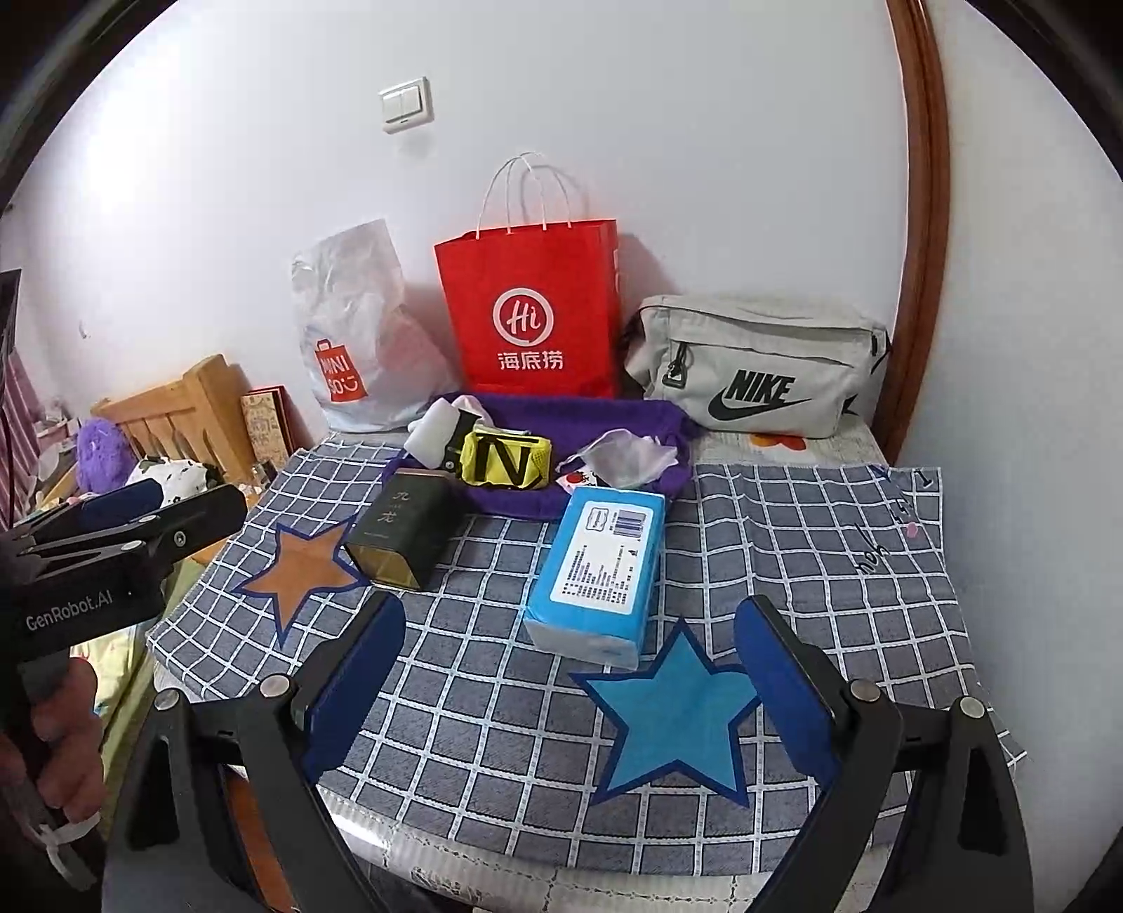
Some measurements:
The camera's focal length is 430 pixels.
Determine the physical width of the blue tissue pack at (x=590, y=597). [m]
About 0.090 m, judging by the image.
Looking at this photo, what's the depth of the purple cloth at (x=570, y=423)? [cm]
Maybe 61.3 cm.
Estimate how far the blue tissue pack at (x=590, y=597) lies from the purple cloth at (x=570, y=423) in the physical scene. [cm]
Straight line: 33.5 cm.
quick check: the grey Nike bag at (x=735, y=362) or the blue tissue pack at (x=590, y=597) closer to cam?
That's the blue tissue pack.
